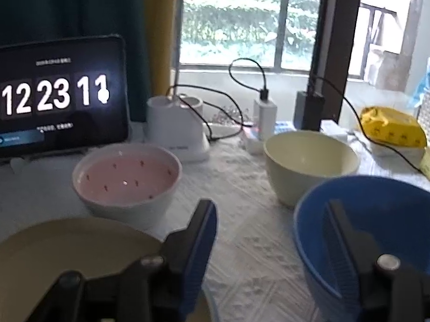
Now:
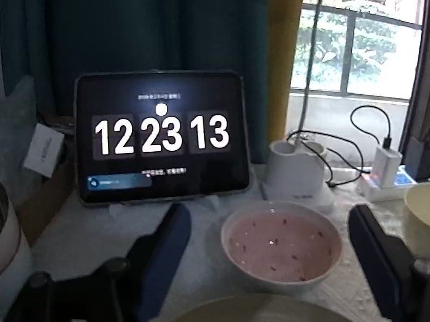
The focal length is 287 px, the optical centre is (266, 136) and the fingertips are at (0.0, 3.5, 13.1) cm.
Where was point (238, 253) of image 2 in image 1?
[97, 192]
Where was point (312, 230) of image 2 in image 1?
[163, 169]
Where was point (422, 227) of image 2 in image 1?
[281, 171]
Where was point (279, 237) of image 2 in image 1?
[138, 179]
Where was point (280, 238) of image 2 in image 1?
[139, 180]
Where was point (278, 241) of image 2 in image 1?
[138, 182]
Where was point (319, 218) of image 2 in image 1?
[168, 157]
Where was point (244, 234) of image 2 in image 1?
[104, 175]
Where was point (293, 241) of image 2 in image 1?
[150, 181]
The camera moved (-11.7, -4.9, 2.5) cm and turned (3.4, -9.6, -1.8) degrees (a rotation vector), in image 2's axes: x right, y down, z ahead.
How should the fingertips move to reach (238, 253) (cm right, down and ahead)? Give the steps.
In image 1: (97, 192)
Lens distortion: too large to triangulate
Depth: about 28.9 cm
Right of the camera: about -3.0 cm
Down from the camera: about 12.6 cm
Offset = (right, down, depth) - fingertips = (-3.0, 12.6, 28.9) - (0.0, 3.5, 13.1) = (-3.0, 9.1, 15.8) cm
Between the fingers? no
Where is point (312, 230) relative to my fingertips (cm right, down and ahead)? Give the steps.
In image 1: (163, 169)
Lens distortion: too large to triangulate
Depth: about 30.4 cm
Right of the camera: about 5.1 cm
Down from the camera: about 10.5 cm
Offset = (right, down, depth) - fingertips = (5.1, 10.5, 30.4) - (0.0, 3.5, 13.1) = (5.1, 7.0, 17.3) cm
Between the fingers? no
